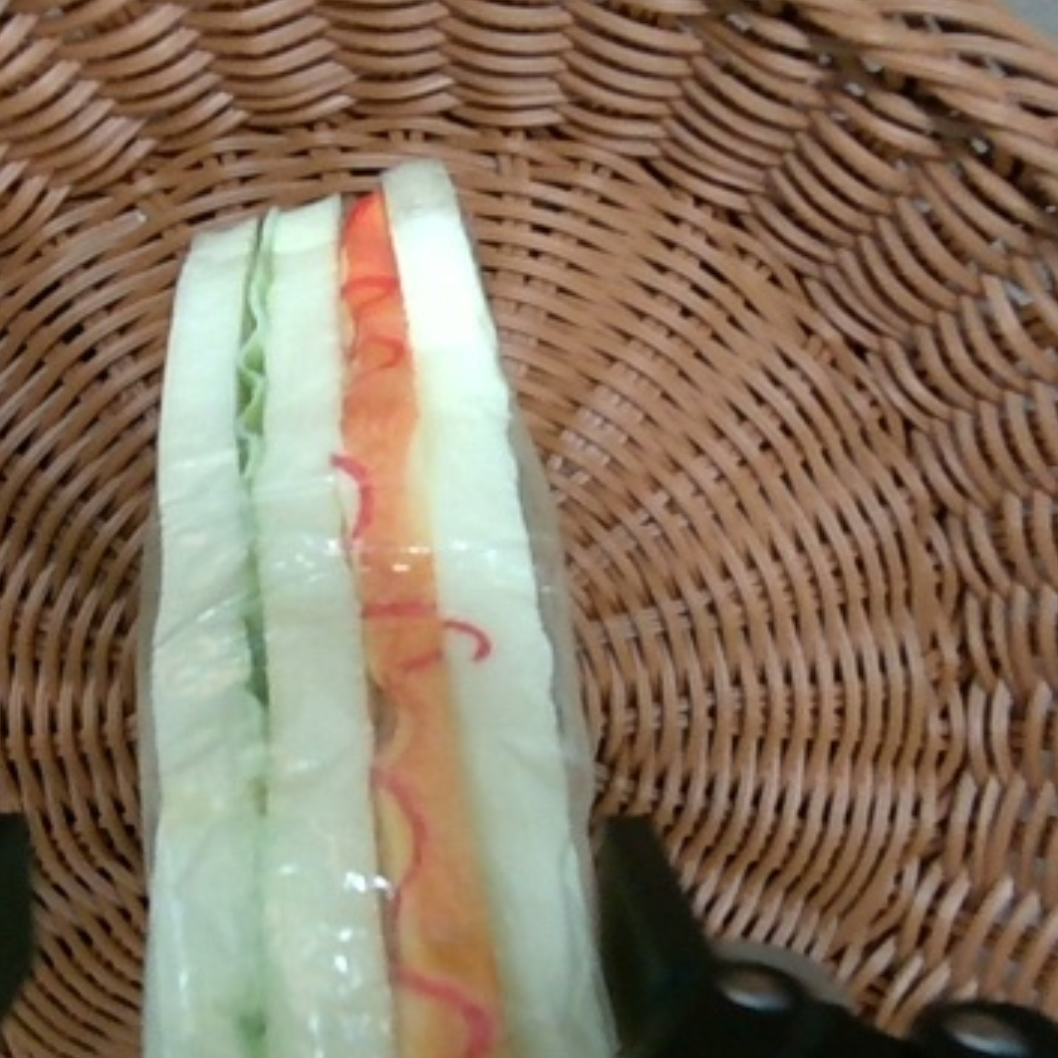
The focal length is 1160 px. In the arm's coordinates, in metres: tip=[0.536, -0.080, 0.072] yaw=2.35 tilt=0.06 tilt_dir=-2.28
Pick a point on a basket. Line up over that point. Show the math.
Basket: at (877, 348)
Spot straight below the gripper: (322, 853)
Offset right in the image ≈ 0.098 m
Offset up in the image ≈ 0.069 m
Image right, in the arm's axes = (cos(yaw), sin(yaw)) = (cos(2.35), sin(2.35)) = (-0.703, 0.711)
Image up, in the arm's axes = (-sin(yaw), cos(yaw)) = (-0.711, -0.703)
Move = offset right × image right + offset up × image up = 0.098 × (-0.703, 0.711) + 0.069 × (-0.711, -0.703) = (-0.118, 0.021) m
Goal = tip + move = (0.536, -0.080) + (-0.118, 0.021) = (0.418, -0.059) m
Length of the move = √((-0.118)² + 0.021²) = 0.120 m
Lined up already (within 0.02 m)? 0.120 ≥ 0.02, so no
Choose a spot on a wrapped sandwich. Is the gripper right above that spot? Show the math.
Wrapped sandwich: at (357, 736)
Spot straight below the gripper: (322, 853)
Offset right in the image ≈ 0.006 m
Offset up in the image ≈ 0.026 m
Image right, in the arm's axes = (cos(yaw), sin(yaw)) = (cos(2.35), sin(2.35)) = (-0.703, 0.711)
Image up, in the arm's axes = (-sin(yaw), cos(yaw)) = (-0.711, -0.703)
Move = offset right × image right + offset up × image up = 0.006 × (-0.703, 0.711) + 0.026 × (-0.711, -0.703) = (-0.023, -0.014) m
Goal = tip + move = (0.536, -0.080) + (-0.023, -0.014) = (0.513, -0.094) m
Length of the move = √((-0.023)² + (-0.014)²) = 0.027 m
Lined up (within 0.02 m)? 0.027 ≥ 0.02, so no
